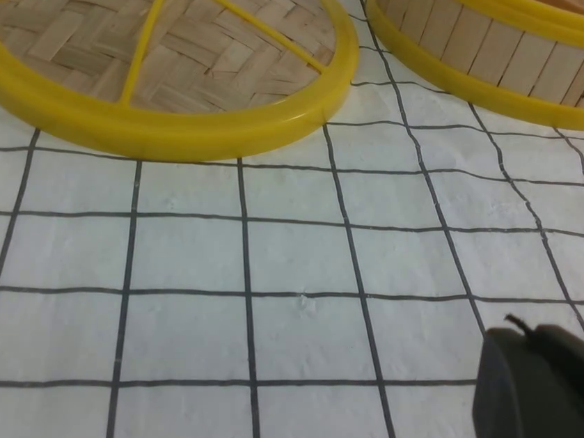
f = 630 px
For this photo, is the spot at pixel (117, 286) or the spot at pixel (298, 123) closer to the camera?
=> The spot at pixel (117, 286)
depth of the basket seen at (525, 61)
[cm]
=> 35.1 centimetres
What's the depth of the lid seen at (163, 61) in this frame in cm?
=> 30.6 centimetres
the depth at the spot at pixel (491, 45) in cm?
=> 35.3 centimetres
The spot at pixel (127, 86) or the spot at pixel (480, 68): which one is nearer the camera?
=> The spot at pixel (127, 86)
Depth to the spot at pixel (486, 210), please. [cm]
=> 31.0 centimetres
